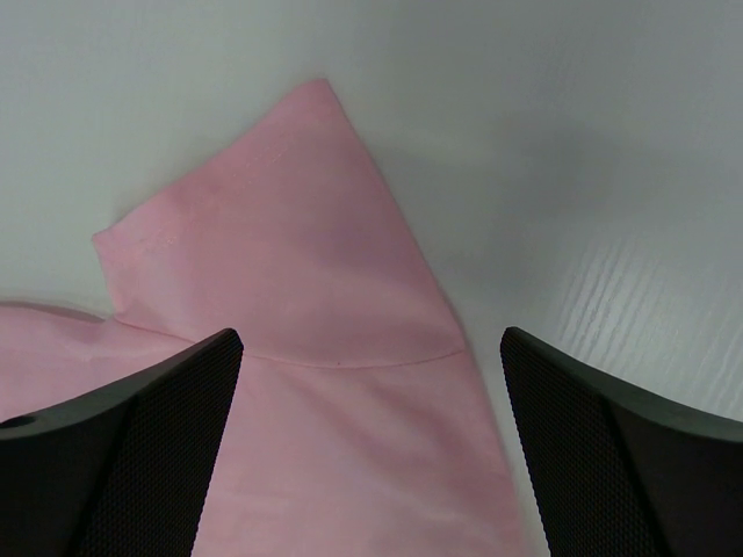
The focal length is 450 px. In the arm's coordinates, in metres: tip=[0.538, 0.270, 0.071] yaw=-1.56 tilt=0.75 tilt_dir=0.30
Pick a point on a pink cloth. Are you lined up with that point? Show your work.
Pink cloth: at (360, 451)
Where the gripper would land if lowered vertically: (400, 304)
Error right in the picture ≈ -0.020 m
Error up in the picture ≈ -0.076 m
Picture right, in the arm's axes = (cos(yaw), sin(yaw)) = (cos(-1.56), sin(-1.56)) = (0.011, -1.000)
Picture up, in the arm's axes = (-sin(yaw), cos(yaw)) = (1.000, 0.011)
Move = error right × picture right + error up × picture up = -0.020 × (0.011, -1.000) + (-0.076) × (1.000, 0.011) = (-0.076, 0.019) m
Goal = tip + move = (0.538, 0.270) + (-0.076, 0.019) = (0.462, 0.289) m
Length of the move = √((-0.076)² + 0.019²) = 0.078 m
Lined up (within 0.02 m)? 0.078 ≥ 0.02, so no
